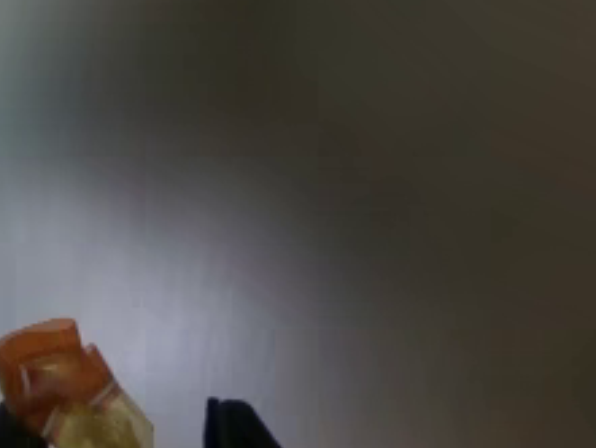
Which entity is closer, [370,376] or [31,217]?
[31,217]

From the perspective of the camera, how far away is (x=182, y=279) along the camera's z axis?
8.43 inches

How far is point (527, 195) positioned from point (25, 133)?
12.0 cm

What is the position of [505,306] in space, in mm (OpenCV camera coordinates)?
(49, 19, 230)

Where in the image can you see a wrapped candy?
(66, 373)

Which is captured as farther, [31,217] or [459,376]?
[459,376]

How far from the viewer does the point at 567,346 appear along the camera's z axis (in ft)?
0.772

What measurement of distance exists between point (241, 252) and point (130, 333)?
0.033 meters

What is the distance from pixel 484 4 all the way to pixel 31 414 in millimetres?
159

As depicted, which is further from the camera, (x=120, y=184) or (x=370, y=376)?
(x=370, y=376)

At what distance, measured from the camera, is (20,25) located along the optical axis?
19.3 centimetres

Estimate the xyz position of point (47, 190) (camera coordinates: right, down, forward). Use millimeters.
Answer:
(-59, -8, 203)

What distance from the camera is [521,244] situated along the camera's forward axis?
0.744 ft

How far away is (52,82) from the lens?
0.649 feet

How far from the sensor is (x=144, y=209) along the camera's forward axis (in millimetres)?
209

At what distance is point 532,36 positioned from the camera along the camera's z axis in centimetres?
21.5

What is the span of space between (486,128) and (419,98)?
1.8cm

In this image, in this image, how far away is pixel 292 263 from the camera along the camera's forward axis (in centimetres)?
21.8
